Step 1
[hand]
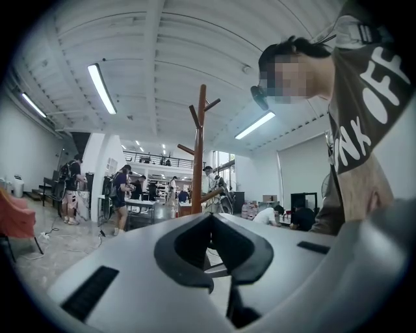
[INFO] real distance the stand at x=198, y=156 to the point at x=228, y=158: 5.44 metres.
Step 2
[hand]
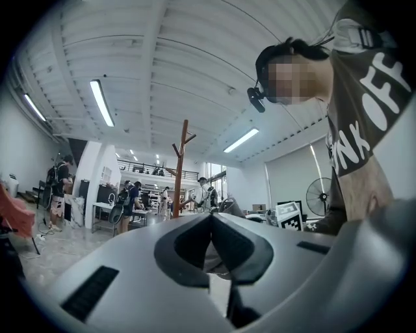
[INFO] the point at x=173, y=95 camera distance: 1.56 metres.
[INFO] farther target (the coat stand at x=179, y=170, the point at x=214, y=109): The point at x=214, y=109.
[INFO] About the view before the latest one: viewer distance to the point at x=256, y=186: 3.84 metres.
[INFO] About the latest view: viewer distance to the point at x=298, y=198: 2.34 metres.
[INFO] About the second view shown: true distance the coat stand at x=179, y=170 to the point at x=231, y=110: 1.93 metres.
